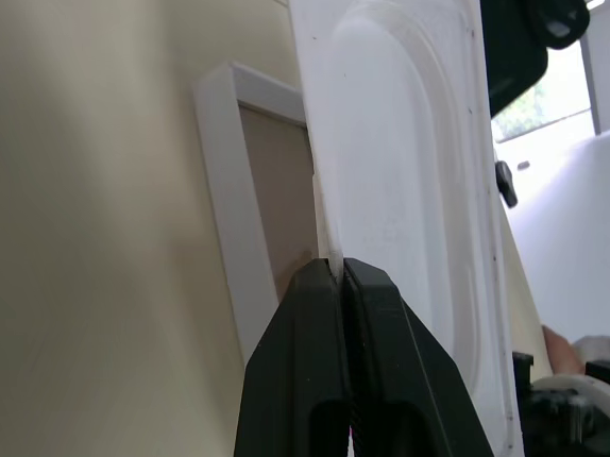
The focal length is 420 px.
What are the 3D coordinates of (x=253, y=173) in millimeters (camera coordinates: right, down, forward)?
(-22, -24, 182)

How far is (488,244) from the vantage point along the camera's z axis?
183 millimetres

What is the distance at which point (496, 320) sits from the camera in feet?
0.593

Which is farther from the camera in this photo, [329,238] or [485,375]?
[485,375]

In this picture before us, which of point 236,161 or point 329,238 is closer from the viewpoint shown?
point 329,238

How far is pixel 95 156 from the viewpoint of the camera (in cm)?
13.0

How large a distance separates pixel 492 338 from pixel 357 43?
13.1 centimetres

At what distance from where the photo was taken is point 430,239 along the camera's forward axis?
16.9 cm

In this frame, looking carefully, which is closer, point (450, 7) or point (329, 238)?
point (329, 238)

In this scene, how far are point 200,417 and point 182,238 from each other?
0.196ft

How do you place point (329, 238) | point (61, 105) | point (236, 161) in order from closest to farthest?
point (329, 238), point (61, 105), point (236, 161)

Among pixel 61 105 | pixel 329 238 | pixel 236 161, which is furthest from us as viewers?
pixel 236 161

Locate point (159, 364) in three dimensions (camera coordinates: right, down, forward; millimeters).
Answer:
(-45, 42, 127)

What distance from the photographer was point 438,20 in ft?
0.548

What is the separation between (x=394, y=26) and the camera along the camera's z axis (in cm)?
15.7

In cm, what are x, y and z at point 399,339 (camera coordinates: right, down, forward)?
(1.5, 1.8, 6.7)

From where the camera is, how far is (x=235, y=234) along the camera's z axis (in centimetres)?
16.3

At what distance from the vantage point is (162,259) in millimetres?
139

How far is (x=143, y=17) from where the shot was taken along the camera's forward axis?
0.533 ft

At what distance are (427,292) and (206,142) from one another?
0.343 feet

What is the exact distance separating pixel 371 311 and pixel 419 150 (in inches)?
4.47

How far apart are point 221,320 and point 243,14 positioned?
15.9 cm

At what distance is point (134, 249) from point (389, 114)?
101 mm
